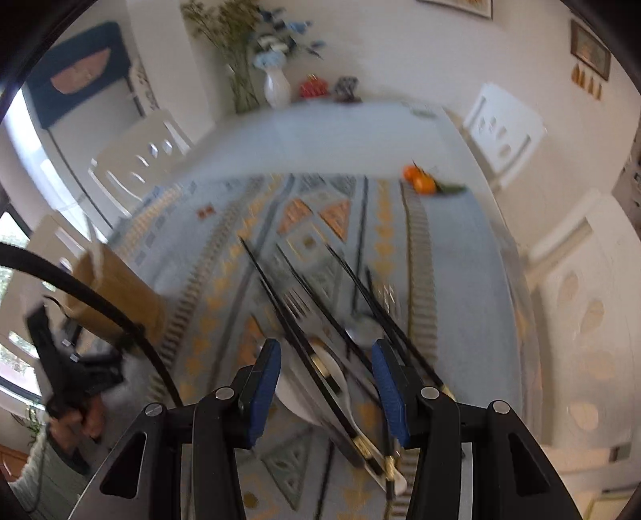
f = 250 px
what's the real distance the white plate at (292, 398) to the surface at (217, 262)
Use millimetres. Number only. 201
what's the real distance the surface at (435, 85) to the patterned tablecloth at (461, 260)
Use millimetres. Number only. 772
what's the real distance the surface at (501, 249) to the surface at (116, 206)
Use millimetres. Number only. 868
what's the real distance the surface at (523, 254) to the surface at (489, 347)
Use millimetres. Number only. 222
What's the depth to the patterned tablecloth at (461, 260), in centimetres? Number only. 26.9
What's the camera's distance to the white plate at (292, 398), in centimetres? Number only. 21.2
